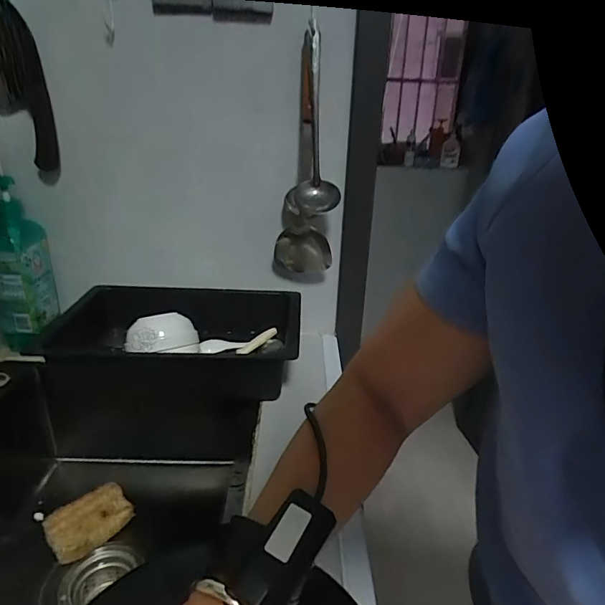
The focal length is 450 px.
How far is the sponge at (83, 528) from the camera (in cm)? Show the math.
Edges: (48, 546), (128, 499)
Real span ≈ 12.9 cm
Apparent span = sqrt((128 - 48)^2 + (546 - 499)^2) = 93 px
Distance = focal length * real span / apparent span = 450 * 12.9 / 93 = 62.4 cm
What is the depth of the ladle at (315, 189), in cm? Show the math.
Edges: (308, 21), (333, 209)
Real span ≈ 27.8 cm
Apparent span = sqrt((333 - 308)^2 + (209 - 21)^2) = 190 px
Distance = focal length * real span / apparent span = 450 * 27.8 / 190 = 65.8 cm
